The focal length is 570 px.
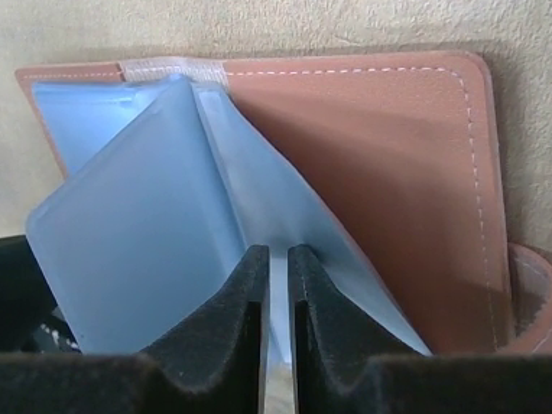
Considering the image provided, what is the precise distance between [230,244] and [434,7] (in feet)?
0.285

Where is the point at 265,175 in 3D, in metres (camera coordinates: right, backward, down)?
(-0.003, -0.140, -0.008)

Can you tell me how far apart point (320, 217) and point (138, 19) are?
2.74 inches

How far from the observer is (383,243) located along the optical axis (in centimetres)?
13.2

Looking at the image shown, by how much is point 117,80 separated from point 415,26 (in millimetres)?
90

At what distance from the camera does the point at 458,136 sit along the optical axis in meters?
0.105

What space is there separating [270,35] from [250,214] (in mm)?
50

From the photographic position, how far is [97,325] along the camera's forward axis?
13.3 centimetres

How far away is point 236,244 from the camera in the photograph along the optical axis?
0.160 meters

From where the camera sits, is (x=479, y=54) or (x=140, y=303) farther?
(x=140, y=303)

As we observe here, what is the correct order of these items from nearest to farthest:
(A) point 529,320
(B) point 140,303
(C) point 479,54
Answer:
(C) point 479,54
(A) point 529,320
(B) point 140,303

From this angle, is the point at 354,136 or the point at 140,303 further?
the point at 140,303

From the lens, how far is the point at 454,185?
0.365 feet

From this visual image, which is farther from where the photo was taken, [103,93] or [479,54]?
[103,93]

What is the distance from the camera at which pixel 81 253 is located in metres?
0.127

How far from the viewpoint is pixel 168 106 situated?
136 millimetres

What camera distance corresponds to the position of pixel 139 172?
0.134m

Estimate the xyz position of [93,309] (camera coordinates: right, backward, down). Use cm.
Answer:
(-4.2, -13.1, 2.4)

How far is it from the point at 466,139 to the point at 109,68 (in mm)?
103

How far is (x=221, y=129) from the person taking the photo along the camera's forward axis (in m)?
0.140

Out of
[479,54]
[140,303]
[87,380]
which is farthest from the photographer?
[140,303]

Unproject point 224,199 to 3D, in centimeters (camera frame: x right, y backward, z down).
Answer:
(-1.4, -15.3, -0.2)

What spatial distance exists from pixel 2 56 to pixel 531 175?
18.3cm
